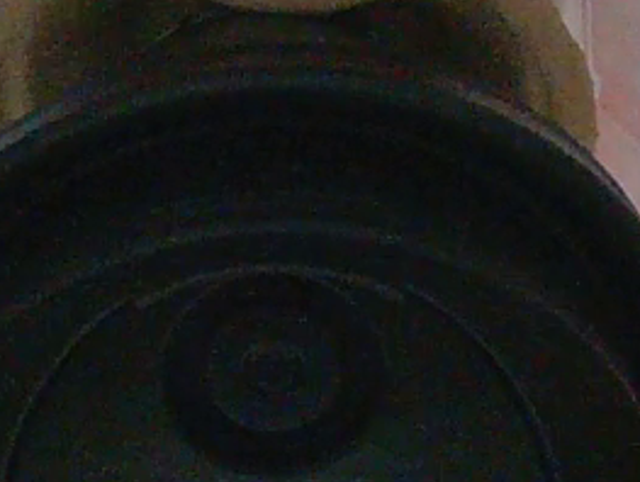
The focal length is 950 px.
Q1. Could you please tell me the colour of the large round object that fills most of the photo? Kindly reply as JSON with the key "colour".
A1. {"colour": "black"}

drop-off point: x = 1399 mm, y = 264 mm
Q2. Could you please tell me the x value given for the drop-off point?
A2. The x value given for the drop-off point is 1399 mm.

Q3. is the point at (110, 98) further away than 10 centimeters from cam
A3. Nope

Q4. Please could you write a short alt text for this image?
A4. A blurry close-up of a dark, circular object with ring-shaped ridges.

Q5. Can you tell how far the spot at (271, 342) is from the camera (centimetres)?
A5. About 8.0 centimeters

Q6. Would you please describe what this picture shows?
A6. It is a dim, grainy close-up of a dark round object with concentric rings, with something brownish behind it and a pale pinkish surface at the upper right.

Q7. If I'm looking through this camera, how far away is the point at (410, 312) (centimetres)?
A7. About 7.9 centimeters

